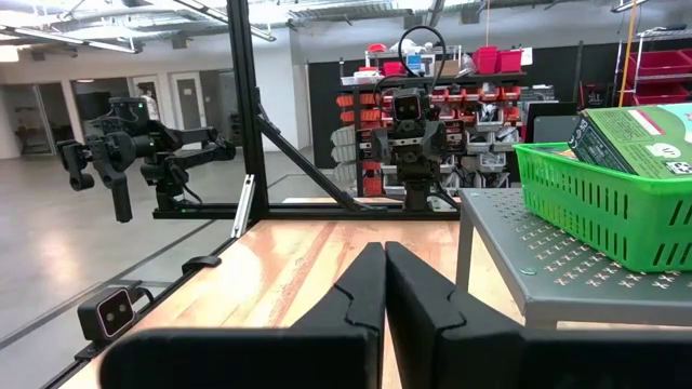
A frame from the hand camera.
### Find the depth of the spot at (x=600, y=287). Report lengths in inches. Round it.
7

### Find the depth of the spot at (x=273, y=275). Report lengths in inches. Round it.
22

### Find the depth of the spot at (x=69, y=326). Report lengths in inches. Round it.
73

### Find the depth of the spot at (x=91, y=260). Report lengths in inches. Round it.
104

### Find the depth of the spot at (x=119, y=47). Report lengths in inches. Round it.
178

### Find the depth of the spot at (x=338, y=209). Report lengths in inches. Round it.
32

